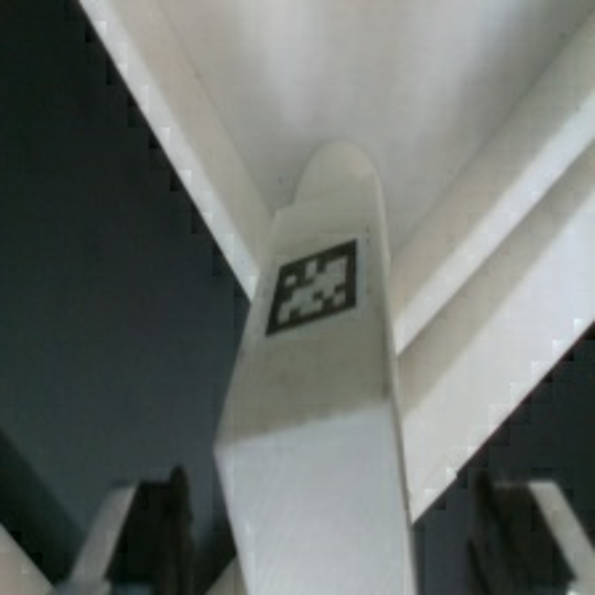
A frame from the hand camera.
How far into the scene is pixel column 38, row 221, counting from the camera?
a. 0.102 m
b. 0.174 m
b. 0.174 m

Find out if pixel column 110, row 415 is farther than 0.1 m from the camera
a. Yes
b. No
a. Yes

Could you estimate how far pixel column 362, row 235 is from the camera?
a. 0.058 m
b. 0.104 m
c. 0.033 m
b. 0.104 m

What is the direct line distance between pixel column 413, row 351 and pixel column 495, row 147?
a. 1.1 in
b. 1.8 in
b. 1.8 in

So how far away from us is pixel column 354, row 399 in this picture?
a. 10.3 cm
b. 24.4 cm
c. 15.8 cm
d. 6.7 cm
d. 6.7 cm

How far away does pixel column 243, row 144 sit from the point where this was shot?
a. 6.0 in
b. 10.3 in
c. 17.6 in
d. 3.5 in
a. 6.0 in

